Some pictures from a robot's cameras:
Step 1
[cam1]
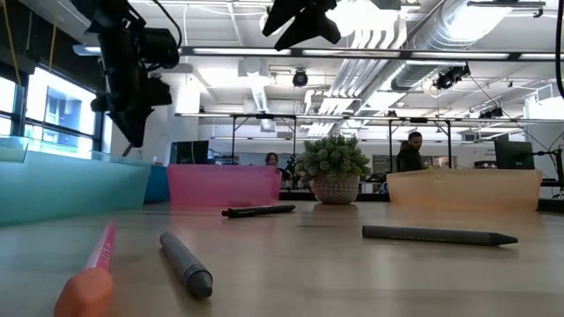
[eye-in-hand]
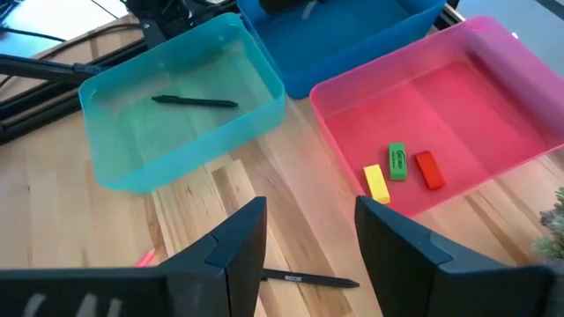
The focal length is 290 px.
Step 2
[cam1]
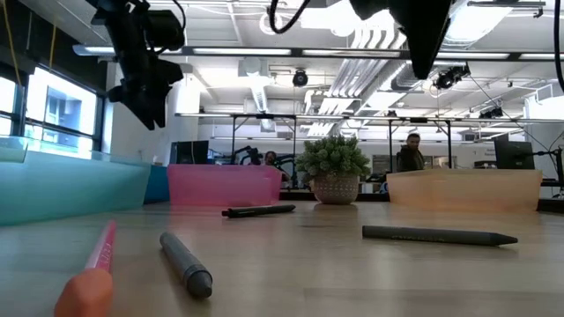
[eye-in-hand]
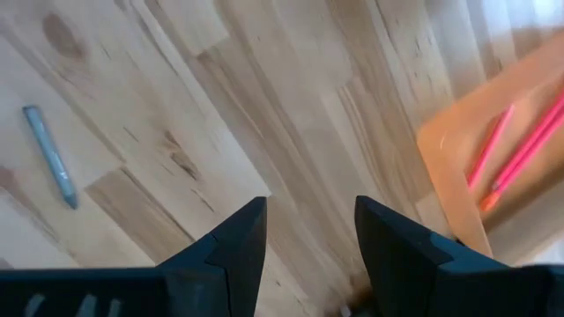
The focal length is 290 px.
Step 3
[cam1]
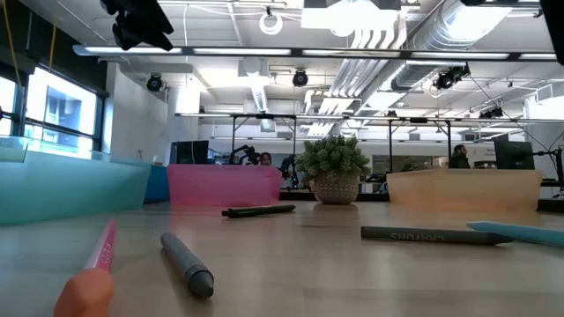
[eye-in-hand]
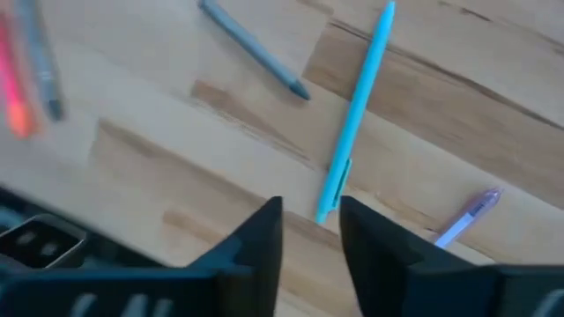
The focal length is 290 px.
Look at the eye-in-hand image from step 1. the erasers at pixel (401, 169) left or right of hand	right
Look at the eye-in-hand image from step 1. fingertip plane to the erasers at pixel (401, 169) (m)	0.231
